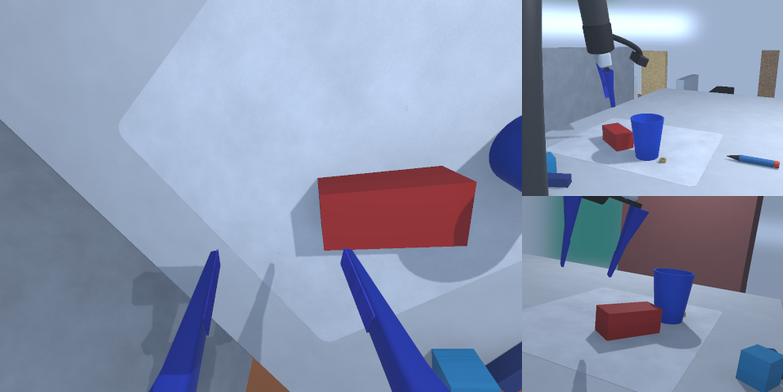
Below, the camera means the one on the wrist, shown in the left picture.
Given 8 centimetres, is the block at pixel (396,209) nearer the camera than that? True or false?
false

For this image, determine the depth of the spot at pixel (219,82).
18.0 centimetres

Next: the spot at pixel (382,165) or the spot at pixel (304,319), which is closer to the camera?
the spot at pixel (382,165)

